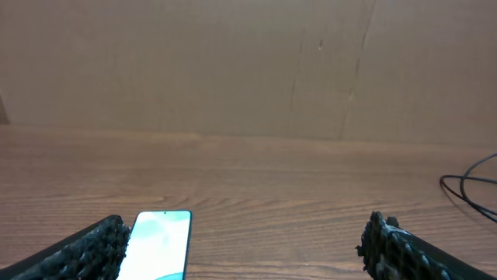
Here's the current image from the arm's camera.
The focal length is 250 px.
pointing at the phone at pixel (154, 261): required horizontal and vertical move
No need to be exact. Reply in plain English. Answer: Go 109 millimeters left and 181 millimeters down.
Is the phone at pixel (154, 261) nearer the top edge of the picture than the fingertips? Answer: No.
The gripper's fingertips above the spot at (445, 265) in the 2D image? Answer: Yes.
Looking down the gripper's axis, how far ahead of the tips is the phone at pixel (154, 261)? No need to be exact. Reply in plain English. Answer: 127 millimeters ahead.
